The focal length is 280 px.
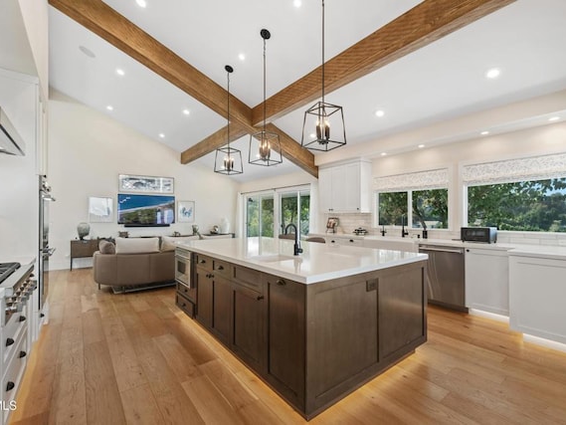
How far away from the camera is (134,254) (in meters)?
4.86

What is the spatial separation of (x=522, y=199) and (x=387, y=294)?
2.87 m

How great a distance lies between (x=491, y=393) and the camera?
80.0 inches

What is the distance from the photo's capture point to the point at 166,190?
28.6 ft

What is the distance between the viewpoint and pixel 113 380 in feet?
7.53

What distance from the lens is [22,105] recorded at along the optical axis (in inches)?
115

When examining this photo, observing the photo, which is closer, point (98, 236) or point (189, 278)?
point (189, 278)

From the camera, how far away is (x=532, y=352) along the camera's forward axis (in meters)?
2.62

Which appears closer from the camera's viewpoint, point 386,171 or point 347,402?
point 347,402

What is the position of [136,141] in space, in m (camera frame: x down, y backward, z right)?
(-2.05, -8.28, -4.24)

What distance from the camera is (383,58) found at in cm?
292

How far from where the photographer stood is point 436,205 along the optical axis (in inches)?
180

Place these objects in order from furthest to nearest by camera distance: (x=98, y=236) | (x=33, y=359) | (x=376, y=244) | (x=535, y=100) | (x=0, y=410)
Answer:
(x=98, y=236), (x=376, y=244), (x=535, y=100), (x=33, y=359), (x=0, y=410)

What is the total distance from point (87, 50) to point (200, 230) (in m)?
5.55

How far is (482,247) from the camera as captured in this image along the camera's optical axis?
11.3ft

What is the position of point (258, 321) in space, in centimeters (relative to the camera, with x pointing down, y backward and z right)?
(85, -219, -19)

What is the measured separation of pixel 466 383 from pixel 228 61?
4677mm

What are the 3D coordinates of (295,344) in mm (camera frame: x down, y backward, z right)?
(858, -1813, 85)

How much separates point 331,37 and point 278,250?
249 centimetres

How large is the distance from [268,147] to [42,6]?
2.82m

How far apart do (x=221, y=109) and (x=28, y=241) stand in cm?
320

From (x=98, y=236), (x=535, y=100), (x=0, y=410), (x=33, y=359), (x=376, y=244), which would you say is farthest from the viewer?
(x=98, y=236)

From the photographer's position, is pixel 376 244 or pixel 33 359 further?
pixel 376 244
